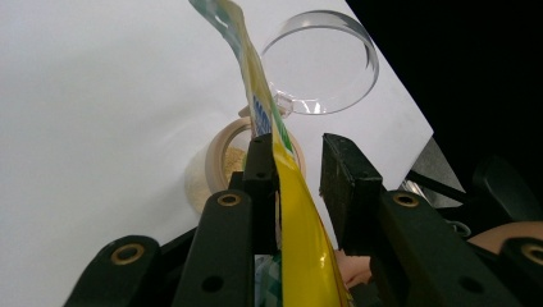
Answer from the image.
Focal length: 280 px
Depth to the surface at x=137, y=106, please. Its depth is about 26.5 centimeters.
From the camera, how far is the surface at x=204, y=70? Maybe 30.7 centimeters.
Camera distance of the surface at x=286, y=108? The depth is 21.7 centimeters.
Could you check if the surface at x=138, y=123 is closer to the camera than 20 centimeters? No.
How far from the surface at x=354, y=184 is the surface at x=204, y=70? 26.8 centimeters or so.
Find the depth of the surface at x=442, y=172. I'd say 149.9 centimeters.
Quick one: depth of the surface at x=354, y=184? About 7.8 centimeters.
